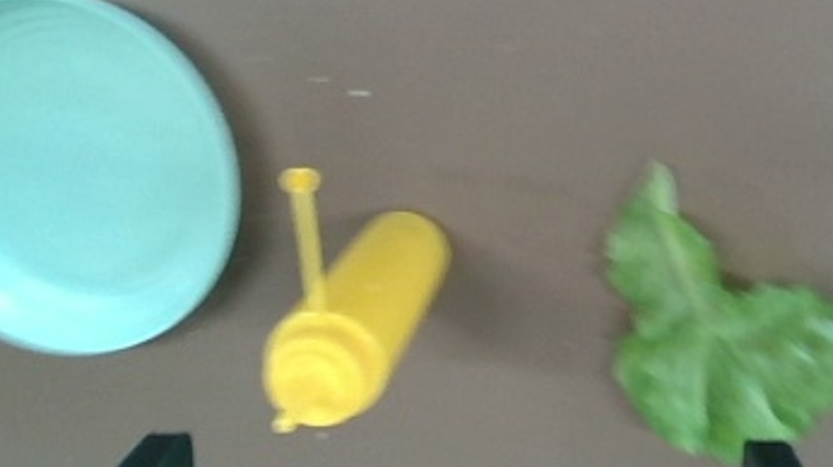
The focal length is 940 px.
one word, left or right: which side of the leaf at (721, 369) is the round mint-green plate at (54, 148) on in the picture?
Left.
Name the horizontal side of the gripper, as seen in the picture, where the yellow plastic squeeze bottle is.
Left.
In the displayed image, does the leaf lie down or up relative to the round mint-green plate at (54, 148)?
Down.
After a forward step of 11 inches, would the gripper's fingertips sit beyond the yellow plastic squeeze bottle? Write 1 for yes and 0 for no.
1
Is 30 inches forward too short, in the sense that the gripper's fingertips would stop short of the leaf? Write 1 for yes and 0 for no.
0
